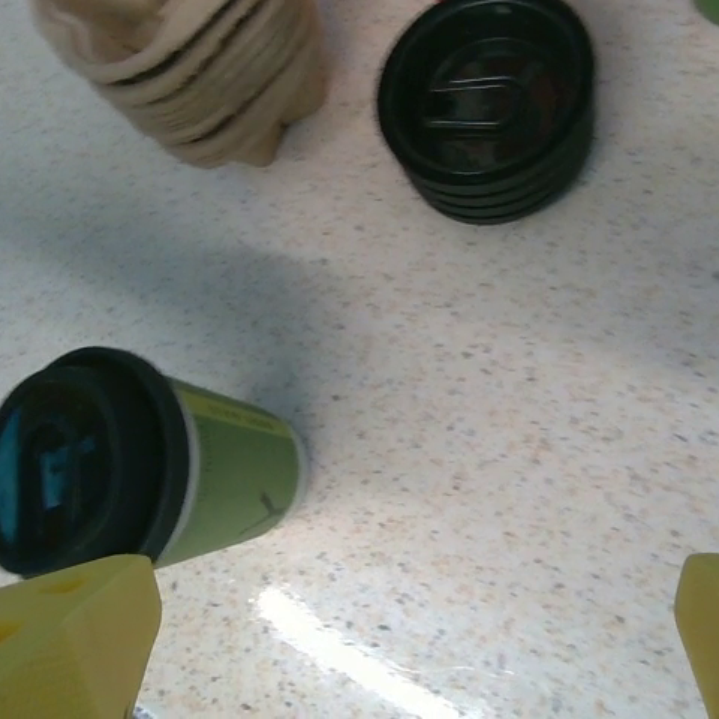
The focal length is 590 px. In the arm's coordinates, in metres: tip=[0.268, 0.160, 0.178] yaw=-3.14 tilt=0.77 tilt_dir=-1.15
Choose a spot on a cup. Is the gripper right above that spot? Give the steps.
Cup: pixel (113, 457)
Spot straight below the gripper: (561, 531)
Error right in the picture ~ -0.120 m
Error up in the picture ~ 0.026 m
Picture right, in the arm's axes = (cos(yaw), sin(yaw)) = (cos(-3.14), sin(-3.14)) = (-1.000, -0.002)
Picture up, in the arm's axes = (-sin(yaw), cos(yaw)) = (0.002, -1.000)
Move = error right * picture right + error up * picture up = -0.120 * (-1.000, -0.002) + 0.026 * (0.002, -1.000) = (0.120, -0.026) m
Goal = tip + move = (0.268, 0.160) + (0.120, -0.026) = (0.388, 0.134) m
Distance to move = sqrt(0.120**2 + (-0.026)**2) = 0.123 m
Lined up (within 0.02 m)? 0.123 >= 0.02, so no
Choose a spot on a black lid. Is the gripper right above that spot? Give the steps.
Black lid: pixel (83, 465)
Spot straight below the gripper: (561, 531)
Error right in the picture ~ -0.133 m
Error up in the picture ~ 0.024 m
Picture right, in the arm's axes = (cos(yaw), sin(yaw)) = (cos(-3.14), sin(-3.14)) = (-1.000, -0.002)
Picture up, in the arm's axes = (-sin(yaw), cos(yaw)) = (0.002, -1.000)
Move = error right * picture right + error up * picture up = -0.133 * (-1.000, -0.002) + 0.024 * (0.002, -1.000) = (0.133, -0.024) m
Goal = tip + move = (0.268, 0.160) + (0.133, -0.024) = (0.401, 0.136) m
Distance to move = sqrt(0.133**2 + (-0.024)**2) = 0.135 m
Lined up (within 0.02 m)? 0.135 >= 0.02, so no
